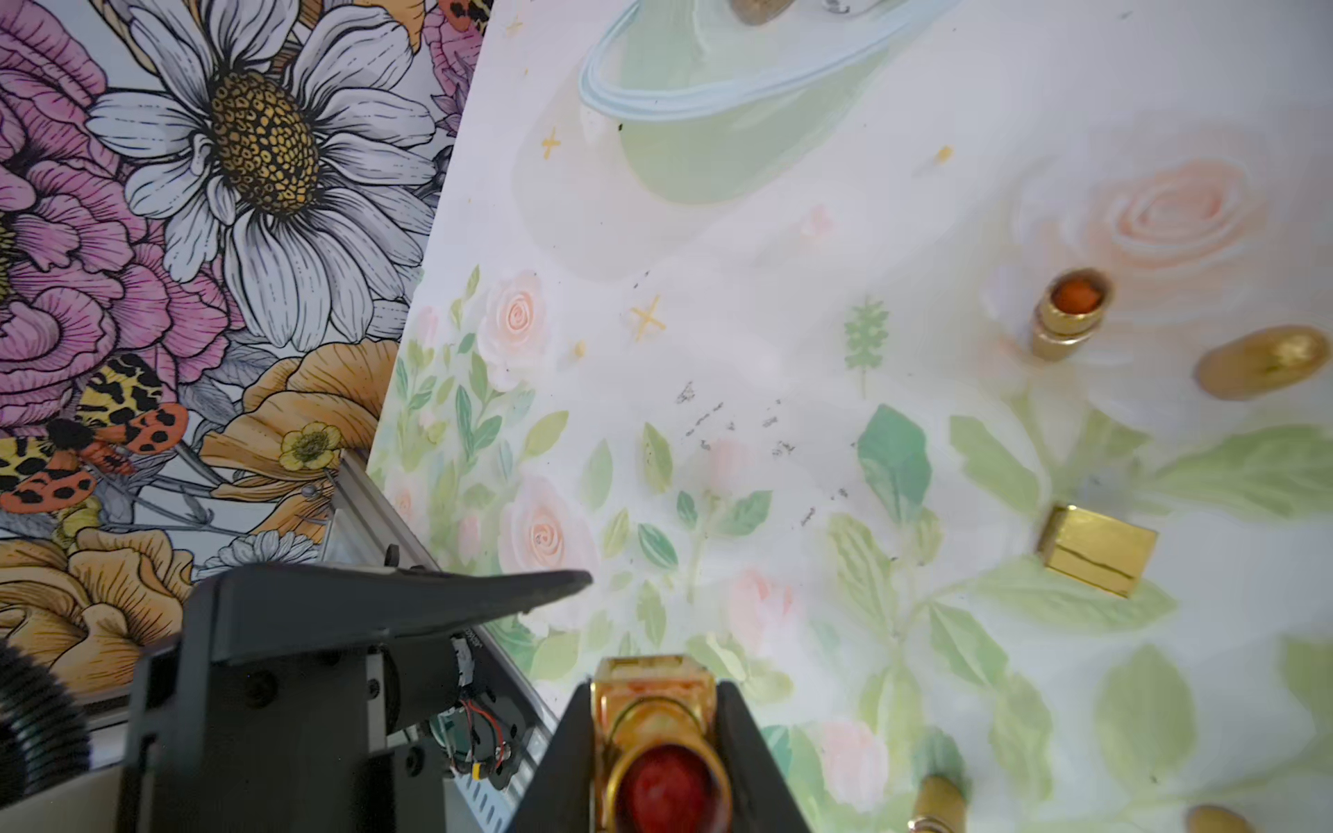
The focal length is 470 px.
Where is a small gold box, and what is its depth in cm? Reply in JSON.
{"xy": [1094, 548], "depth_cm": 15.9}
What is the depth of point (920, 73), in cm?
23.3
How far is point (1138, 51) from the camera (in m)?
0.19
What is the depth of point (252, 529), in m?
0.53
